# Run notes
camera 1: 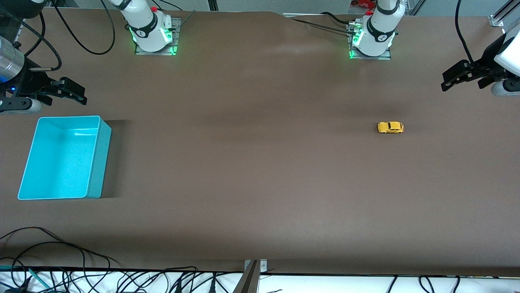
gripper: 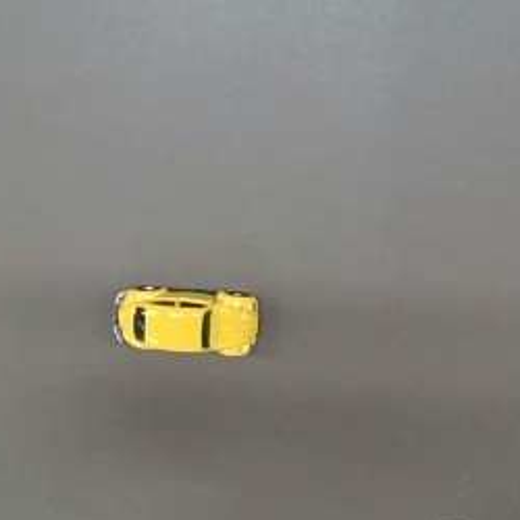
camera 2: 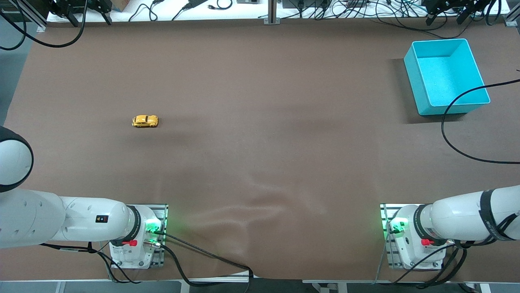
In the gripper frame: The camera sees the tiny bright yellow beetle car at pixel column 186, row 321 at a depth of 59 centimetres.
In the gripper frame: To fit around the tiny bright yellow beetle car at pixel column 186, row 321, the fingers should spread 5 centimetres.
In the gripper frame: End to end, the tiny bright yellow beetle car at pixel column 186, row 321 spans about 11 centimetres.
